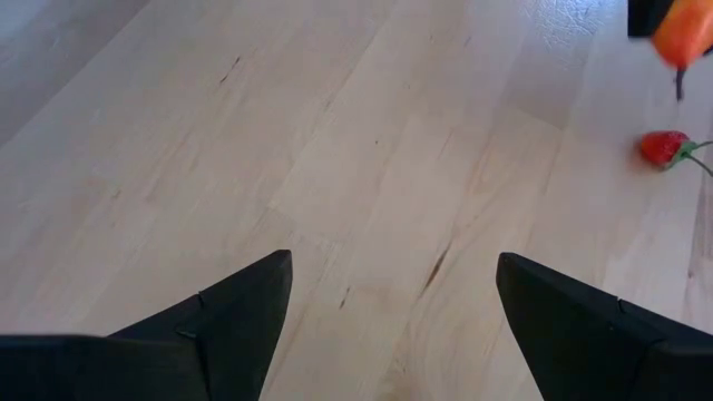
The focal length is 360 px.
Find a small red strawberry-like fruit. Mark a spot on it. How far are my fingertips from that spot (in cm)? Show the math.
Where the fingertips would meet: pixel (393, 267), depth ≈ 11.0 cm
Small red strawberry-like fruit: pixel (666, 146), depth ≈ 22.4 cm
Ahead = object depth − fingertip depth = 22.4 − 11.0 = 11.4 cm
Right of the fingertips ≈ 18.3 cm
Down from the fingertips ≈ -5.5 cm
Distance = √(ahead² + right² + down²) = √(11.4² + 18.3² + (-5.5)²) = 22.3 cm
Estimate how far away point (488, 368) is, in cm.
18.2
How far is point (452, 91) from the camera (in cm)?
23.6
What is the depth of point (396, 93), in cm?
23.1
